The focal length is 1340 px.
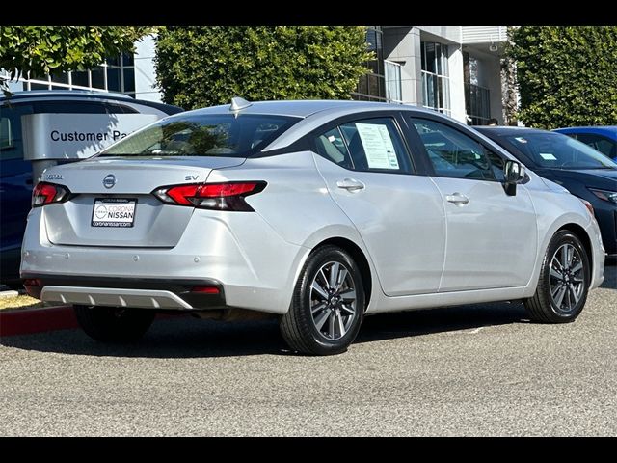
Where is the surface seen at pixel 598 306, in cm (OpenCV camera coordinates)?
(239, 62, 1109)

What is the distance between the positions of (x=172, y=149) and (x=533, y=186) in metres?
2.90

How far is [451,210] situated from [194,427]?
11.5ft

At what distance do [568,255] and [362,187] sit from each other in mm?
2288

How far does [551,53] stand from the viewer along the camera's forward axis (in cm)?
3497

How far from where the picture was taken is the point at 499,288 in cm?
946

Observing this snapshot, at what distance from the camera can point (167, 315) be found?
35.2 feet

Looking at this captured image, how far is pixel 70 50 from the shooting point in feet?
34.6

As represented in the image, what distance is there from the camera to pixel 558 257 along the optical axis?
32.8ft

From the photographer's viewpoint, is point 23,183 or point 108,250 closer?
point 108,250

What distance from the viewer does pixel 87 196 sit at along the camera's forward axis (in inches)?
318

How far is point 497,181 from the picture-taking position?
9.57m

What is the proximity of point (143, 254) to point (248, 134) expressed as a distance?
114 cm

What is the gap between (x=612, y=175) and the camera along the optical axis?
14117mm

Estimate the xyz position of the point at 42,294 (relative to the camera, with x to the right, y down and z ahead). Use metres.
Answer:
(-1.62, 0.38, 8.19)

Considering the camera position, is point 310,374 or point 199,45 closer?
point 310,374

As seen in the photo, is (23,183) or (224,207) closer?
(224,207)

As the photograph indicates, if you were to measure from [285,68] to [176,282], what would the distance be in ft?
57.3

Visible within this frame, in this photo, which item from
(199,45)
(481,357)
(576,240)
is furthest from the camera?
(199,45)

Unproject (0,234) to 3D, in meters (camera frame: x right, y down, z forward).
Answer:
(-2.54, 0.03, 11.09)

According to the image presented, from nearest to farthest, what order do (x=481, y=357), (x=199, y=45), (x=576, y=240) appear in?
(x=481, y=357), (x=576, y=240), (x=199, y=45)

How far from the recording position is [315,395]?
6918 mm

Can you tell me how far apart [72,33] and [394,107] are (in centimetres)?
281
